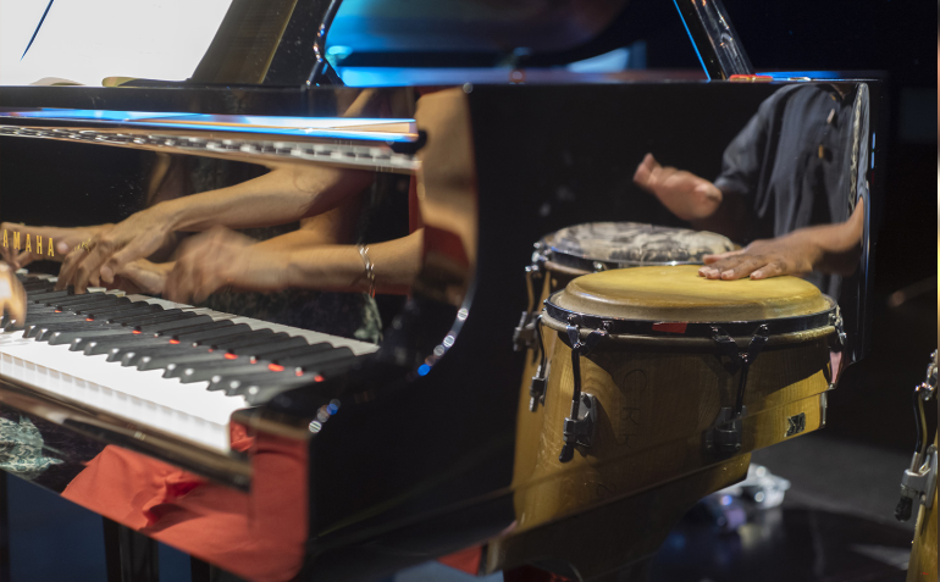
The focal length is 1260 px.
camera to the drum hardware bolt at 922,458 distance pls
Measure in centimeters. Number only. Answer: 121.1
